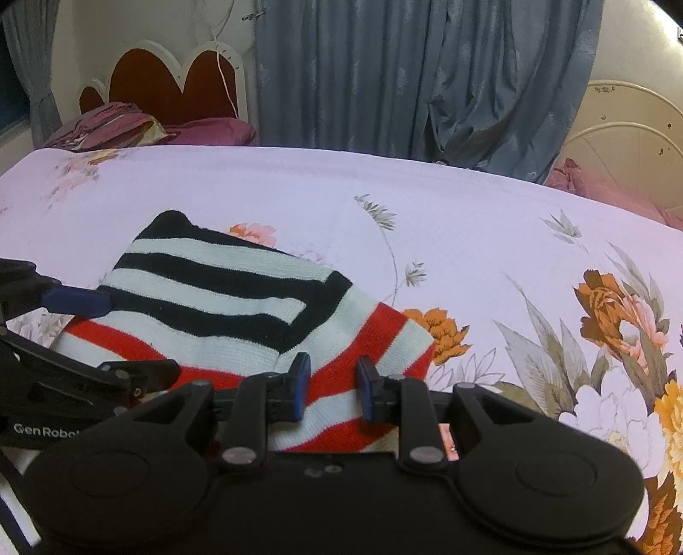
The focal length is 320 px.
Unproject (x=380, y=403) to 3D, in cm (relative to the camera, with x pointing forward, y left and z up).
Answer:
(9.5, -1.2, -3.6)

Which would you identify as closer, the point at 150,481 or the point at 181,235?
the point at 150,481

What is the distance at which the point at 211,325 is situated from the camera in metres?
0.161

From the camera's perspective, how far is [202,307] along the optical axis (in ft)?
0.557

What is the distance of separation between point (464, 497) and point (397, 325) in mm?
124

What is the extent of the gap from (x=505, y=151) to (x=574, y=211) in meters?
0.980

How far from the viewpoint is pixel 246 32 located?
1.058 meters

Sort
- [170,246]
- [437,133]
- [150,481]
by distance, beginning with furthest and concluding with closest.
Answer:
[437,133] > [170,246] > [150,481]

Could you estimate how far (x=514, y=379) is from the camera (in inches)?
7.17

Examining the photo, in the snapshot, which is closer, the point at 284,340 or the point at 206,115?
the point at 284,340

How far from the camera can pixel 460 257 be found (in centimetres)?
26.2

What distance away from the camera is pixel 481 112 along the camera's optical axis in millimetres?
1020

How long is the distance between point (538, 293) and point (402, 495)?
248 millimetres

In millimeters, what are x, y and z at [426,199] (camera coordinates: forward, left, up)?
(327, -92, 98)

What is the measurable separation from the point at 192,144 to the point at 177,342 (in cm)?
141.2

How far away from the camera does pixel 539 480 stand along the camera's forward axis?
4.3cm

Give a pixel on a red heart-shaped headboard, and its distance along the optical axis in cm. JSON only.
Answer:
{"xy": [171, 86], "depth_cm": 124.0}

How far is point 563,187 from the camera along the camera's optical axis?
3.536 feet
